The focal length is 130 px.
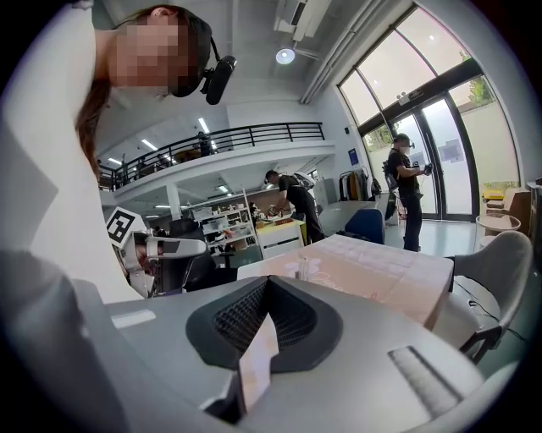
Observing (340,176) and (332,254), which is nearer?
(332,254)

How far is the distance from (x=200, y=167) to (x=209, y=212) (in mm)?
1326

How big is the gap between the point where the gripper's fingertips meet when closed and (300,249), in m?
0.725

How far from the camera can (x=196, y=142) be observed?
331.8cm

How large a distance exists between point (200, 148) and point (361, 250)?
14.700 ft

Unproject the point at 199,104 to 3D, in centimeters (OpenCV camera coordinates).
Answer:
(-239.2, -371.4, 321.9)

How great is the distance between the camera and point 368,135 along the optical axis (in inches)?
107.93

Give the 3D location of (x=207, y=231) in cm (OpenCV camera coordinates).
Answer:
(-180.2, 52.2, 348.8)

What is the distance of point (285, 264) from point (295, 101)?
5813 millimetres

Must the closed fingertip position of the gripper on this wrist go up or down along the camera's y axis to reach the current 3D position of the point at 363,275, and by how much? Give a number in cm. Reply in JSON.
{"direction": "down", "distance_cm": 17.0}

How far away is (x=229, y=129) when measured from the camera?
3470 millimetres

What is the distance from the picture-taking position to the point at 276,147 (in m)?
3.466

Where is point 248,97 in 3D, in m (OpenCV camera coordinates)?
(-0.759, -4.144, 3.604)

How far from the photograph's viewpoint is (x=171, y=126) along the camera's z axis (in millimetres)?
3759

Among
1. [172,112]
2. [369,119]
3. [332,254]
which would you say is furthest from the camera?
[172,112]

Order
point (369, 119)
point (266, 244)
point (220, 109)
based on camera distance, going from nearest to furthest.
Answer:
point (266, 244)
point (369, 119)
point (220, 109)

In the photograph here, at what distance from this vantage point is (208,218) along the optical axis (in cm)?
361.1

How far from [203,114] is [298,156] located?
156.11 inches

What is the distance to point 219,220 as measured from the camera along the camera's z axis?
3.661 metres

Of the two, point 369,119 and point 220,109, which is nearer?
point 369,119

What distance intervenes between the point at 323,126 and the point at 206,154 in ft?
13.909

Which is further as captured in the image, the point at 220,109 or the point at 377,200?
the point at 220,109

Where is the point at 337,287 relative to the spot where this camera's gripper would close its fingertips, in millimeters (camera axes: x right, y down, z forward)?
(234, 196, 259)

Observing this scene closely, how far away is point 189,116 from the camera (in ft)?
11.886

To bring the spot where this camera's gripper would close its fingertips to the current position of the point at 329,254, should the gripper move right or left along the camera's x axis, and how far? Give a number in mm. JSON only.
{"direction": "right", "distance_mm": 315}

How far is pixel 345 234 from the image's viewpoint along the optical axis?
3.714 ft

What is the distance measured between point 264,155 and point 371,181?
2936 mm
